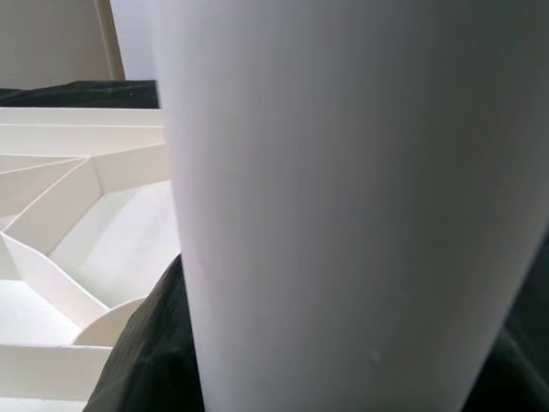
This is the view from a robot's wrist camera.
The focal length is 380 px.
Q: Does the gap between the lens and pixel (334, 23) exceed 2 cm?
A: yes
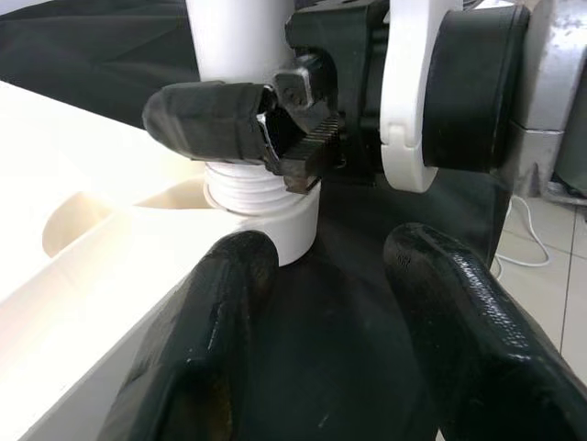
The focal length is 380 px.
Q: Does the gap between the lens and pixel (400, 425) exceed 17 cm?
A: no
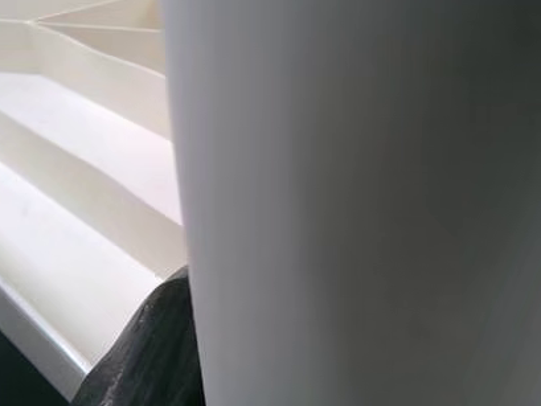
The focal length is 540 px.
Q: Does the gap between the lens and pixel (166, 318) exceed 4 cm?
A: yes
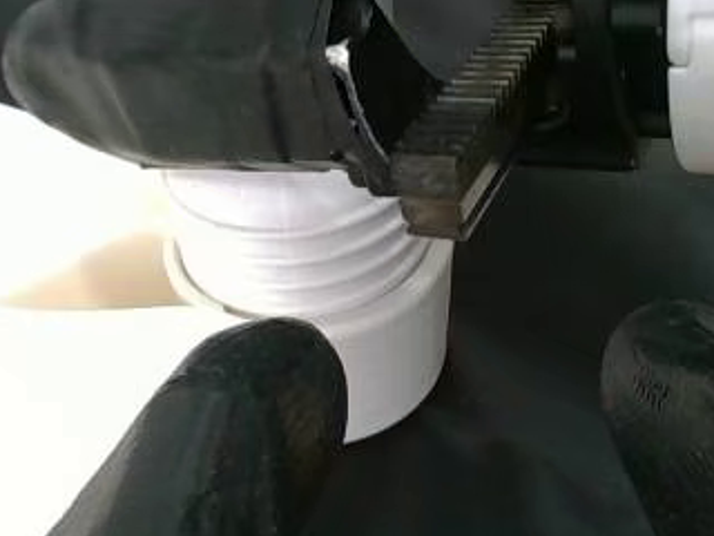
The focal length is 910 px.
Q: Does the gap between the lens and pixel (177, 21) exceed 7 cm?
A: yes
